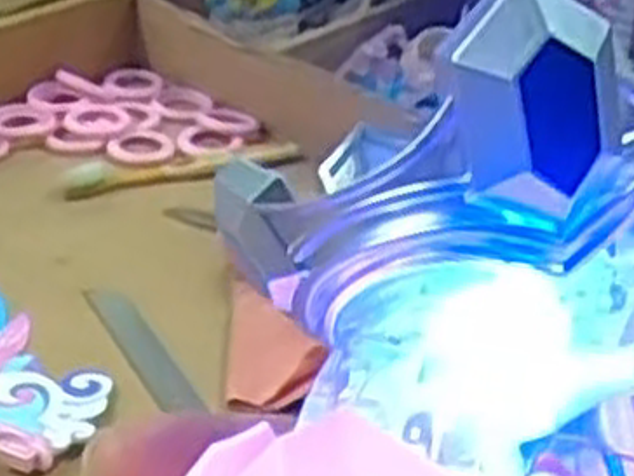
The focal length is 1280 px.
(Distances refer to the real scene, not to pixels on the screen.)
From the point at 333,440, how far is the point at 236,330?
17.63 inches

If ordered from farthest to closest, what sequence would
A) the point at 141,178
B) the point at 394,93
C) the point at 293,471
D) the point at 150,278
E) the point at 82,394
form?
1. the point at 394,93
2. the point at 141,178
3. the point at 150,278
4. the point at 82,394
5. the point at 293,471

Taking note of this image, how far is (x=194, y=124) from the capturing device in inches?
28.62

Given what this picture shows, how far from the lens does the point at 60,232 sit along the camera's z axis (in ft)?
2.049

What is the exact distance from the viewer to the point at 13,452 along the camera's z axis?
0.479 meters

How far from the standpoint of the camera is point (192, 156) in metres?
0.695

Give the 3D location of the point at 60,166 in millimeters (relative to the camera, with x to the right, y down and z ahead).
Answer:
(-136, -38, 679)

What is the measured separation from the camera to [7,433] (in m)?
0.485

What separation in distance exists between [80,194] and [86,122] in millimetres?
71

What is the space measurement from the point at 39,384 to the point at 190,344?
0.092 meters

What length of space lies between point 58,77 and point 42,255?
0.163 meters

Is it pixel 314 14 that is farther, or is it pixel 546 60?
pixel 314 14

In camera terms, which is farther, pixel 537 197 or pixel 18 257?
pixel 18 257

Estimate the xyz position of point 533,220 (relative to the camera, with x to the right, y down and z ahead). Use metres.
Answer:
(0.028, -0.002, 0.164)

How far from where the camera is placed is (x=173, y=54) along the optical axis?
77.0 cm

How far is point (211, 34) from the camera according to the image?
2.420 feet

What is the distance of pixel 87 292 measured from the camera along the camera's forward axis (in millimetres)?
581

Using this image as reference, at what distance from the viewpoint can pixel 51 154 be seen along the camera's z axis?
690 mm

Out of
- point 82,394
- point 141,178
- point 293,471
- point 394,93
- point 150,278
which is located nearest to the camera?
point 293,471

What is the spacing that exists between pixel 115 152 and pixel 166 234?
0.085 m

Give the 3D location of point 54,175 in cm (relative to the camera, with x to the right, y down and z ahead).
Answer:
(-13.7, -3.3, 66.8)

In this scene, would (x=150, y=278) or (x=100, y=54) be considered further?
(x=100, y=54)
